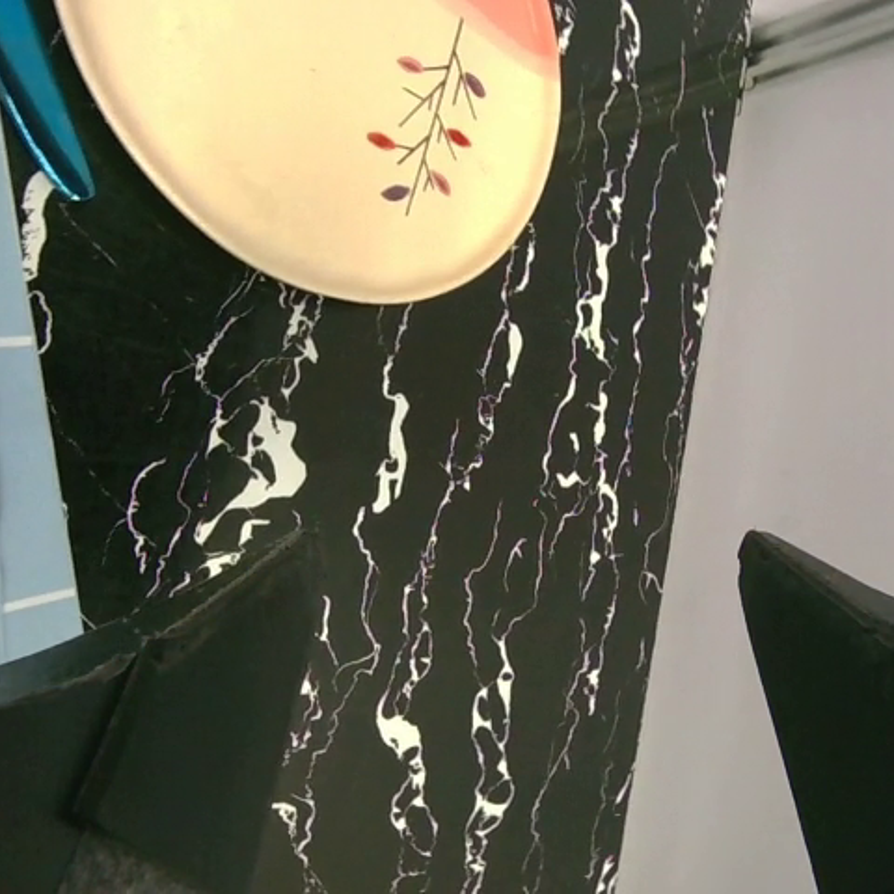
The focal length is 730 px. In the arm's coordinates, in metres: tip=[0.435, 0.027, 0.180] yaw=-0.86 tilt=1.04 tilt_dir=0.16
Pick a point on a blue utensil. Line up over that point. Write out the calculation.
Blue utensil: pixel (25, 95)
Where the gripper would land: (236, 492)
Offset right in the picture ~ -0.063 m
Offset up in the picture ~ 0.127 m
Picture right, in the arm's axes = (cos(yaw), sin(yaw)) = (cos(-0.86), sin(-0.86)) = (0.652, -0.758)
Picture up, in the arm's axes = (-sin(yaw), cos(yaw)) = (0.758, 0.652)
Move = offset right * picture right + offset up * picture up = -0.063 * (0.652, -0.758) + 0.127 * (0.758, 0.652) = (0.055, 0.131) m
Target = tip + move = (0.435, 0.027) + (0.055, 0.131) = (0.490, 0.158) m
Distance to move = sqrt(0.055**2 + 0.131**2) = 0.142 m
Already lined up (within 0.02 m)? 0.142 >= 0.02, so no
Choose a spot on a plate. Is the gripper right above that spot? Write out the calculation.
Plate: pixel (308, 131)
Where the gripper would land: (236, 492)
Offset right in the picture ~ 0.025 m
Offset up in the picture ~ 0.137 m
Picture right, in the arm's axes = (cos(yaw), sin(yaw)) = (cos(-0.86), sin(-0.86)) = (0.652, -0.758)
Picture up, in the arm's axes = (-sin(yaw), cos(yaw)) = (0.758, 0.652)
Move = offset right * picture right + offset up * picture up = 0.025 * (0.652, -0.758) + 0.137 * (0.758, 0.652) = (0.120, 0.070) m
Target = tip + move = (0.435, 0.027) + (0.120, 0.070) = (0.555, 0.097) m
Distance to move = sqrt(0.120**2 + 0.070**2) = 0.139 m
Lined up (within 0.02 m)? 0.139 >= 0.02, so no
